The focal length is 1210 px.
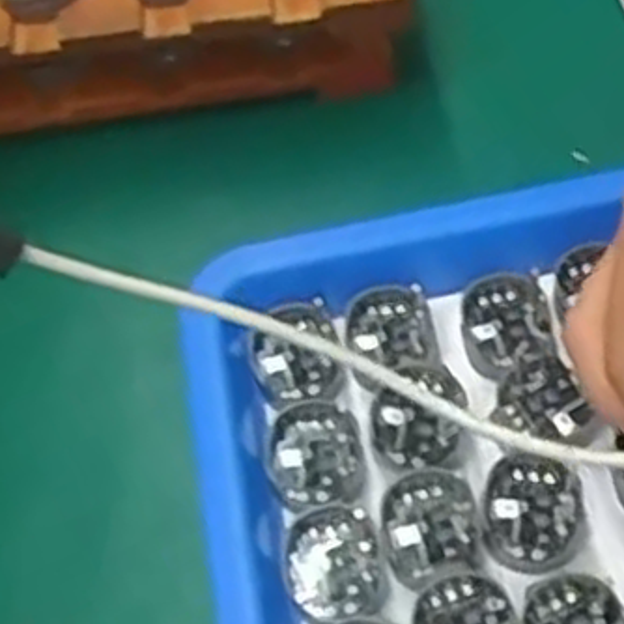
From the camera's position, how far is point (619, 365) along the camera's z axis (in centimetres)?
26.9

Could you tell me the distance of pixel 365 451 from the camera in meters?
0.33

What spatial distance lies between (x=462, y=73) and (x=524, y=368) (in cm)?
23.5

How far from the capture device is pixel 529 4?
1.745 feet

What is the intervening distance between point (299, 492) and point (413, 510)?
0.03 metres

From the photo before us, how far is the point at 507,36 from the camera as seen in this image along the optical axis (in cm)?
53.6

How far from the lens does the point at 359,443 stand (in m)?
0.33

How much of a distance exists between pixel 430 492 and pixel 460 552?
0.02m

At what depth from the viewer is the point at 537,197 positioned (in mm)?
347

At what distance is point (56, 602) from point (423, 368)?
0.371 feet

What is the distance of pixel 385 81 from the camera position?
40.4 cm

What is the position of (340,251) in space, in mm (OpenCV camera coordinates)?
(8, -18, 348)

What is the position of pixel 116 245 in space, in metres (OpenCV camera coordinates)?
(-0.067, -0.023, 0.418)

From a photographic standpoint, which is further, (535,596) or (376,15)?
(376,15)

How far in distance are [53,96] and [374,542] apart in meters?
0.18

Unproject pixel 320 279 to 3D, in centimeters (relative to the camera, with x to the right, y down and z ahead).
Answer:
(0.2, -1.0, 35.0)

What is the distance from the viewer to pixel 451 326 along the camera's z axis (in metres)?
0.36

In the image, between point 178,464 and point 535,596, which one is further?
point 178,464

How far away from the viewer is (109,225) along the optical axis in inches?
16.31

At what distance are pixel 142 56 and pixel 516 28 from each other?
21.5cm
